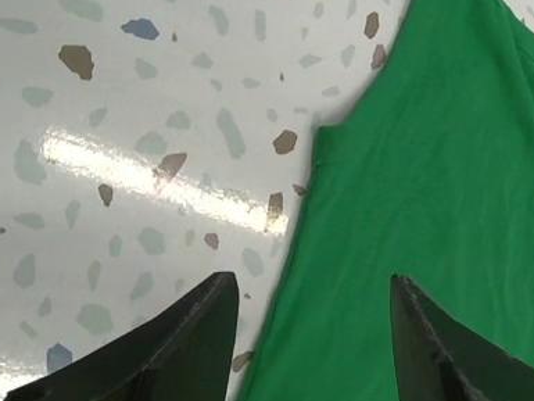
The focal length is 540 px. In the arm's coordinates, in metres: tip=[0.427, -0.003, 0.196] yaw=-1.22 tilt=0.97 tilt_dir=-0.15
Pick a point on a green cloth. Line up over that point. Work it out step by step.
Green cloth: at (448, 185)
Spot straight below the gripper: (130, 227)
Offset right in the picture ≈ 0.249 m
Offset up in the picture ≈ 0.022 m
Picture right, in the arm's axes = (cos(yaw), sin(yaw)) = (cos(-1.22), sin(-1.22)) = (0.344, -0.939)
Picture up, in the arm's axes = (-sin(yaw), cos(yaw)) = (0.939, 0.344)
Move = offset right × picture right + offset up × picture up = 0.249 × (0.344, -0.939) + 0.022 × (0.939, 0.344) = (0.106, -0.226) m
Target = tip + move = (0.427, -0.003) + (0.106, -0.226) = (0.533, -0.229) m
Distance to move = √(0.106² + (-0.226)²) = 0.250 m
Already lined up (within 0.02 m)? 0.250 ≥ 0.02, so no
